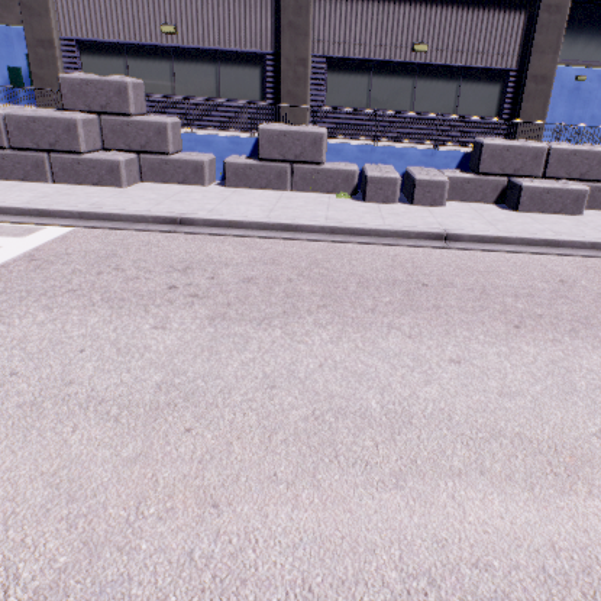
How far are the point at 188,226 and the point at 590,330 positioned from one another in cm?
818

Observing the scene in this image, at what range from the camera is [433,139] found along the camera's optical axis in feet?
50.7

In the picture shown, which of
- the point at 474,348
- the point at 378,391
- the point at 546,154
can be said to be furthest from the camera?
the point at 546,154

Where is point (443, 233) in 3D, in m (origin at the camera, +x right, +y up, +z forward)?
(3.28, 1.52, 10.19)

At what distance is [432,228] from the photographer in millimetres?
10425

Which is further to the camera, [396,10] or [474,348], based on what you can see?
[396,10]

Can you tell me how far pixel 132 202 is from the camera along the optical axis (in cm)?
1178

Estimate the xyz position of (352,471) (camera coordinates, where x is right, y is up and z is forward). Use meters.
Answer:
(0.46, -1.43, 3.93)

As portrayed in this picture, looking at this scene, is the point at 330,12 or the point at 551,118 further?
the point at 551,118

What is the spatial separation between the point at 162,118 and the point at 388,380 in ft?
38.4

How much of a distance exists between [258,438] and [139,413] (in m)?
1.20

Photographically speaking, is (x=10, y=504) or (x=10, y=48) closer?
(x=10, y=504)

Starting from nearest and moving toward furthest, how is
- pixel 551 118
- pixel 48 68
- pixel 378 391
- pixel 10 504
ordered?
pixel 10 504
pixel 378 391
pixel 48 68
pixel 551 118

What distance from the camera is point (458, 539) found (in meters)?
3.31

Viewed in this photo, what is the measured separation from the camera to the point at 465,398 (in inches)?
191

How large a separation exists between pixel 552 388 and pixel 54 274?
752cm

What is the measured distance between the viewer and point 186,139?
14.6 metres

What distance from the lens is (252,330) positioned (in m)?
6.23

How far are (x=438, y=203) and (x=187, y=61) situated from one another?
9.50 m

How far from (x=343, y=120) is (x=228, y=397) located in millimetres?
12986

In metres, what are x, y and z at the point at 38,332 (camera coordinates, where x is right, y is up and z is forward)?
(-3.19, -0.38, 6.11)

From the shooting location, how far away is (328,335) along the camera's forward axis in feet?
20.2

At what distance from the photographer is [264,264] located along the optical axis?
866 centimetres
